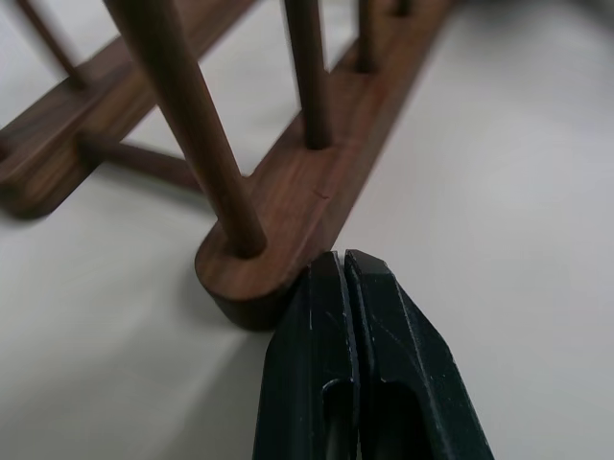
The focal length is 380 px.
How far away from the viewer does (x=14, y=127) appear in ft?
0.42

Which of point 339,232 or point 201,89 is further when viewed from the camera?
point 339,232

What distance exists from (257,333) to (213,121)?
53 mm

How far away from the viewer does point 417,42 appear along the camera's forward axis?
137 millimetres

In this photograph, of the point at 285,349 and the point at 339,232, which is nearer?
the point at 285,349

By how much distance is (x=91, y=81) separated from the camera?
14.0 centimetres

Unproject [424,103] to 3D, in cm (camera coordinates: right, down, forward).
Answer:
(4.2, -4.6, 13.4)

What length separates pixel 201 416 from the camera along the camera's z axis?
84 mm

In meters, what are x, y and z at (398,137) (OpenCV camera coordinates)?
(0.031, -0.032, 0.127)

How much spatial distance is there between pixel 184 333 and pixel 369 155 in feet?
0.23

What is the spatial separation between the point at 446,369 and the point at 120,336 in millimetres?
78

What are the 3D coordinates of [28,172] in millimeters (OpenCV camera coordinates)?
(-88, -19, 118)

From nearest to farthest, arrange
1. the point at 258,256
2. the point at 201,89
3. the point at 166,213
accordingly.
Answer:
the point at 201,89, the point at 258,256, the point at 166,213

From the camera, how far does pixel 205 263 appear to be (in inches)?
3.40

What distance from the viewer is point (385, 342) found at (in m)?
0.06

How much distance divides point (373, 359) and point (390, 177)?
0.232 feet

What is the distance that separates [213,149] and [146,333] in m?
0.06

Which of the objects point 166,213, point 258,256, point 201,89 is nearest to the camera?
point 201,89

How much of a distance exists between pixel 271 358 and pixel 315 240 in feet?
0.11

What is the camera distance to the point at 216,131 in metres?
0.07

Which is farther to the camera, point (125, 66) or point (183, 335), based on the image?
point (125, 66)

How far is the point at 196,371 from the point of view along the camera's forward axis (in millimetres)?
90

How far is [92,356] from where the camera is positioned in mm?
94
